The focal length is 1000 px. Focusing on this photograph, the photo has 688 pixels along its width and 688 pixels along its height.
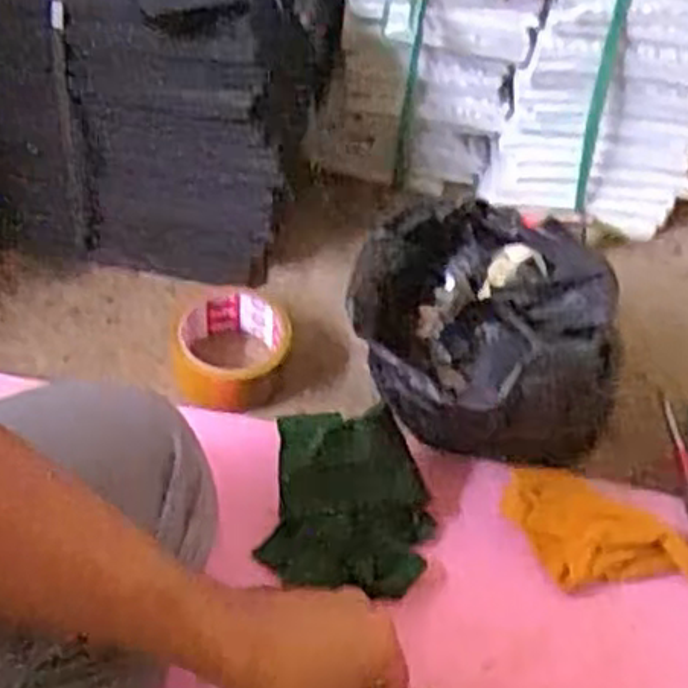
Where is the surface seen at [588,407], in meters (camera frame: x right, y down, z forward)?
(0.156, 0.042, 0.680)

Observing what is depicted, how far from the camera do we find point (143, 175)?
32.31 inches

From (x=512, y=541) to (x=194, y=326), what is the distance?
0.951 ft

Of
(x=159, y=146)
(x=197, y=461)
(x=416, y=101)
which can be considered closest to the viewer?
(x=197, y=461)

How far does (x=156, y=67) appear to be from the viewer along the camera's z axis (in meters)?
0.749

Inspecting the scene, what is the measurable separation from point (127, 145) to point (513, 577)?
0.439 meters

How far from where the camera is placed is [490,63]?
2.740 ft

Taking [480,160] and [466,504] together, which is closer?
[466,504]

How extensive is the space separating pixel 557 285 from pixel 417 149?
29.5 cm

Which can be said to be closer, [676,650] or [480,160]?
[676,650]

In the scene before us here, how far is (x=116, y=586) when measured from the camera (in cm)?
47.3

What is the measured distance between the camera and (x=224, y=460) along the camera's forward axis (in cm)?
72.1

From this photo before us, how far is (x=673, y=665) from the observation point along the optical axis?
26.82 inches

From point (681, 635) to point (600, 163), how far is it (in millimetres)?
391

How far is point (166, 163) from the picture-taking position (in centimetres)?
80.9

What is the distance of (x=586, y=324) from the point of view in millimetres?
653

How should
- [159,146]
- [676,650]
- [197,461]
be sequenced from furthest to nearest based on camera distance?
[159,146], [676,650], [197,461]

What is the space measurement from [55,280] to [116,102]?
15.4 cm

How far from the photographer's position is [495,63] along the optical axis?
0.834 meters

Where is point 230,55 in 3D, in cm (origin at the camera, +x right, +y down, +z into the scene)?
(-8.4, -20.7, 73.1)

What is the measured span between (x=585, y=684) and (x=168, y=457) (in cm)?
30.6

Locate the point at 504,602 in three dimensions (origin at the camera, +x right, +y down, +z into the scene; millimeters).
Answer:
(104, 171, 674)
